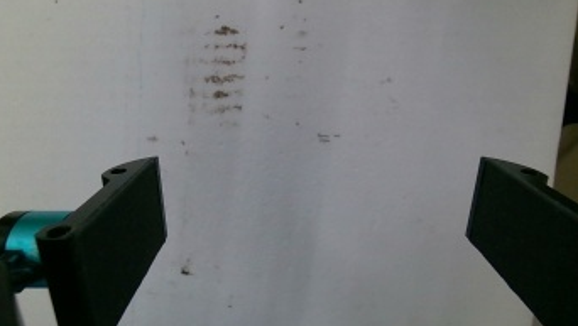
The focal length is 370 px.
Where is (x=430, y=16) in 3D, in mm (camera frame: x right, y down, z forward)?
(97, -102, 255)

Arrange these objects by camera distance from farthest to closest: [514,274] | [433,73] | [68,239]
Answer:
[433,73], [514,274], [68,239]

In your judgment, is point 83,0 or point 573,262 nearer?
point 573,262

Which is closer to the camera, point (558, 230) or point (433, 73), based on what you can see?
point (558, 230)

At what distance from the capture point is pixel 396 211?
0.866 ft

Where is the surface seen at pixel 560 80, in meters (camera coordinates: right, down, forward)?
(0.186, -0.057, 0.253)

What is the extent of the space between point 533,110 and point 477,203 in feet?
0.638

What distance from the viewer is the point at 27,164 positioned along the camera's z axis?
27.7 cm

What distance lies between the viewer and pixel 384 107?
0.853 feet

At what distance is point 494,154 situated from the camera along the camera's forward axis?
25.8 centimetres

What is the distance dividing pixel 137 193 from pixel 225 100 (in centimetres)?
18.4

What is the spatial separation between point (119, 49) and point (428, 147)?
0.769 ft

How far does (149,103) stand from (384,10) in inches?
7.09

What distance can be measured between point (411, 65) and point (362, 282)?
0.160 metres

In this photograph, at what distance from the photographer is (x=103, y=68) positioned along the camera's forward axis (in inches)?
10.57

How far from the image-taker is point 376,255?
0.266 meters

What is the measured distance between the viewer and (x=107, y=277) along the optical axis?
7.5cm

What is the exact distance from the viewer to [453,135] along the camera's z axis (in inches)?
10.19

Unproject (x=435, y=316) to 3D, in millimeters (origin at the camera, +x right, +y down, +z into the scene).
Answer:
(107, 113, 267)

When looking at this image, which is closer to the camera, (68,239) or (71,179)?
(68,239)

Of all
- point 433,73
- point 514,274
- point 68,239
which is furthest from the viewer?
point 433,73

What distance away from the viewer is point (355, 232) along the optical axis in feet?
0.873

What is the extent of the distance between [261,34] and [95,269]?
0.727ft
